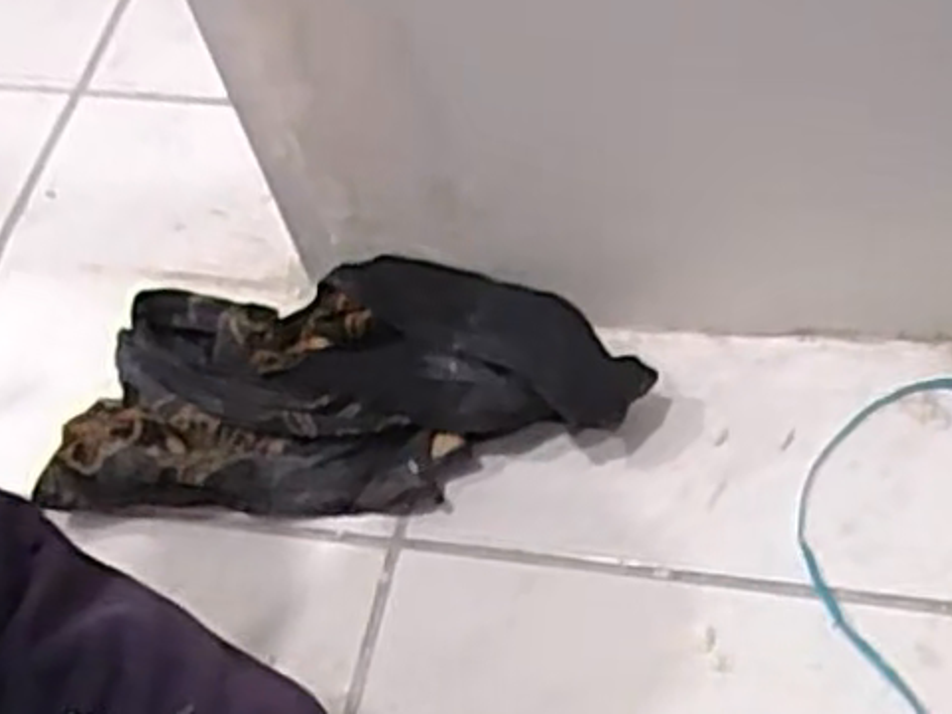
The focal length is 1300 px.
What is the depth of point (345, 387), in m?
0.669
